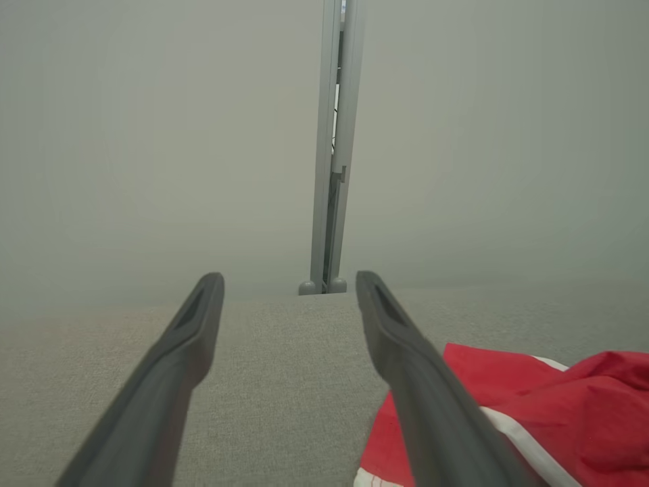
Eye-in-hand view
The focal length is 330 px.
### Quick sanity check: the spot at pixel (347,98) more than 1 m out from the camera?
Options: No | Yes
No

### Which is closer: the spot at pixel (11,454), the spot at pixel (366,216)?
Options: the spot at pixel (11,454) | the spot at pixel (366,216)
the spot at pixel (11,454)

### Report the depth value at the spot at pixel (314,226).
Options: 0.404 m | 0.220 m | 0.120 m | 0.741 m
0.741 m

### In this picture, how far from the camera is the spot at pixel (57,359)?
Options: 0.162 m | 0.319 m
0.319 m

